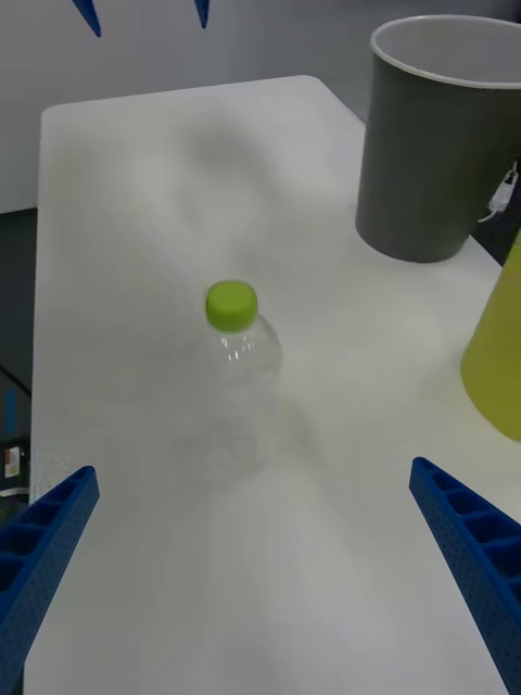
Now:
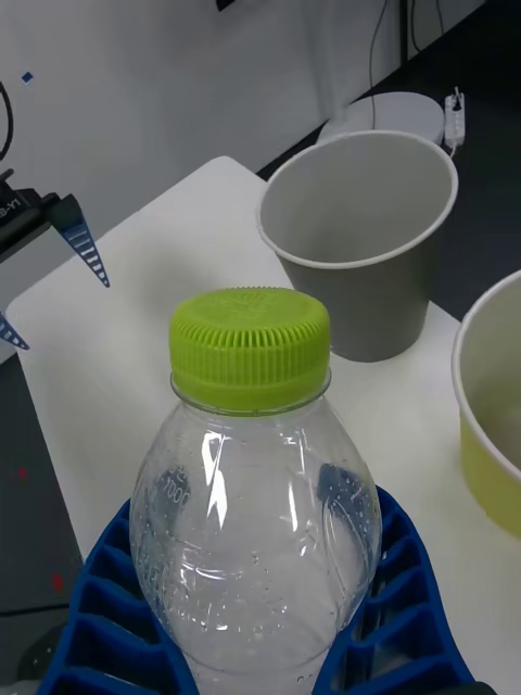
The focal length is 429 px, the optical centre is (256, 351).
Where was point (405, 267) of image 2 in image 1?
[502, 118]
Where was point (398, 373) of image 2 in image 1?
[424, 276]
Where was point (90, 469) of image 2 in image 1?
[77, 253]
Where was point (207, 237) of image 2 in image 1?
[273, 126]
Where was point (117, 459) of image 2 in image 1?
[109, 254]
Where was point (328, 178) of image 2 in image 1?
[437, 62]
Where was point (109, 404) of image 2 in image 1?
[120, 211]
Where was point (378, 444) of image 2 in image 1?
[385, 322]
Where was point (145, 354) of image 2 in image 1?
[175, 187]
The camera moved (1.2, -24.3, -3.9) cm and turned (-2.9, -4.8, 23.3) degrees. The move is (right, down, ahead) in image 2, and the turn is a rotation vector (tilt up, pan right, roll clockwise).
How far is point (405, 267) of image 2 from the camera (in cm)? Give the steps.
Match in image 1: (502, 118)
Lens distortion: small
Corrected for the turn = (502, 118) rotated by (2.9, 4.8, -23.3) degrees = (432, -15)
Disparity in y = -15 - 267 = -282 px
Pixels from centre = -15 - 351 = -366 px
Depth = (focal length * move down - pixels from centre * move ahead) / disparity = (429 * (-24.3) - (-366) * (-3.9)) / (-282) = (-10424.7 - 1427.4) / (-282) = -11852.1 / (-282) = 42.0 cm
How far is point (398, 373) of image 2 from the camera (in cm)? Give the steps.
Match in image 1: (424, 276)
Lens distortion: small
Corrected for the turn = (424, 276) rotated by (2.9, 4.8, -23.3) degrees = (418, 180)
Disparity in y = 180 - 373 = -193 px
Pixels from centre = 180 - 351 = -171 px
Depth = (focal length * move down - pixels from centre * move ahead) / disparity = (429 * (-24.3) - (-171) * (-3.9)) / (-193) = (-10424.7 - 666.9) / (-193) = -11091.6 / (-193) = 57.5 cm
